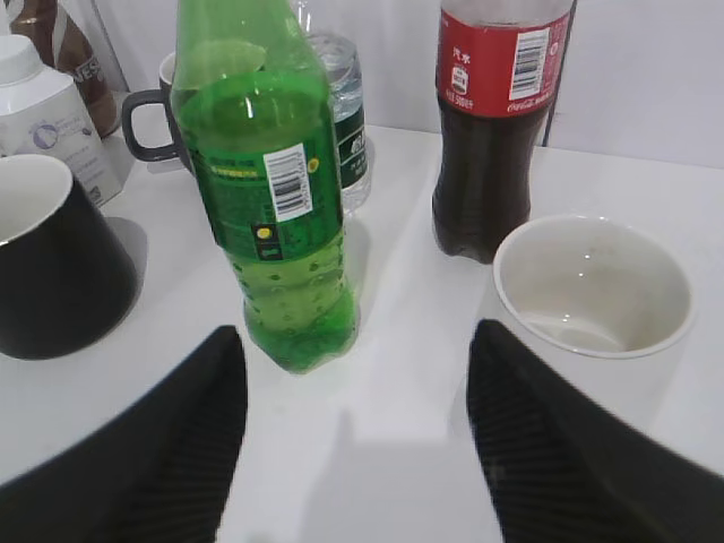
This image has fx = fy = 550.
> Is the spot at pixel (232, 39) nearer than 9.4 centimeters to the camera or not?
No.
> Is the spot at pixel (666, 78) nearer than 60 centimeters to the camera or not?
Yes.
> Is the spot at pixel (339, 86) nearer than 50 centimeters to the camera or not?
Yes.
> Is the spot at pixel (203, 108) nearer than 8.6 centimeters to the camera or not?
No.
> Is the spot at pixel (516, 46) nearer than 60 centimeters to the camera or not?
Yes.
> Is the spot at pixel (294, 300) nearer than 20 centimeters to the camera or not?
No.
